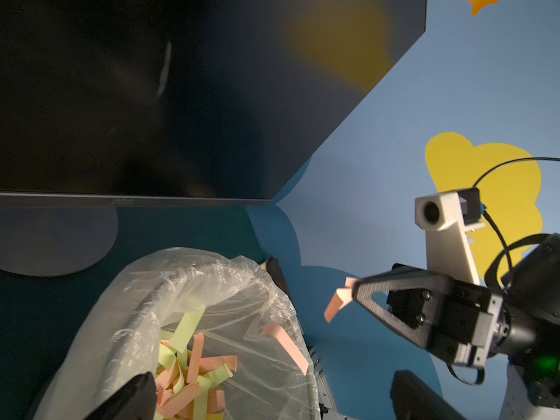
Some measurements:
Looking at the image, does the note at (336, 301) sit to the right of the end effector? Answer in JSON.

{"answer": true}

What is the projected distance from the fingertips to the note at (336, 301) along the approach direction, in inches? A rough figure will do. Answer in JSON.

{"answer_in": 4}

